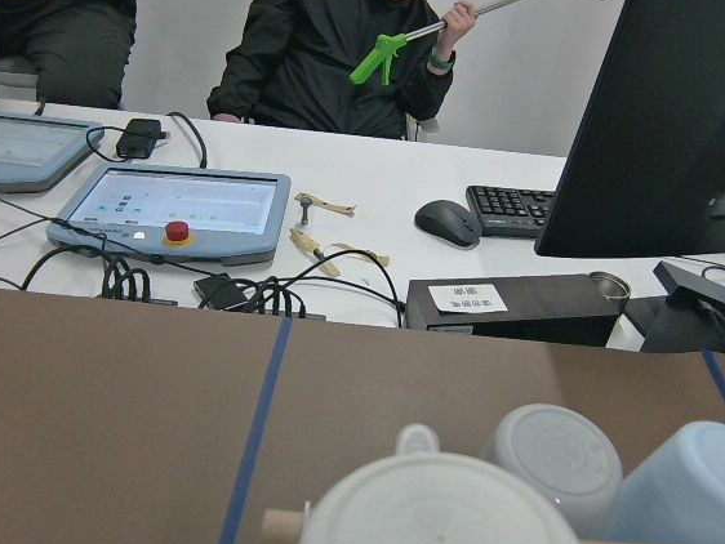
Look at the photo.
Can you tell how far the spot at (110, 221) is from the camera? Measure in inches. approximately 31.8 in
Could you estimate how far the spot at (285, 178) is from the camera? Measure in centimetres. approximately 93.2 cm
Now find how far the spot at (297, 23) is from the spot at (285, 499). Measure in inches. approximately 57.2 in
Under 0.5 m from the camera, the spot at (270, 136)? no
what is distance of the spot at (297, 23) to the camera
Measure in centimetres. approximately 159.9 cm
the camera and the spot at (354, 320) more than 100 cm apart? no
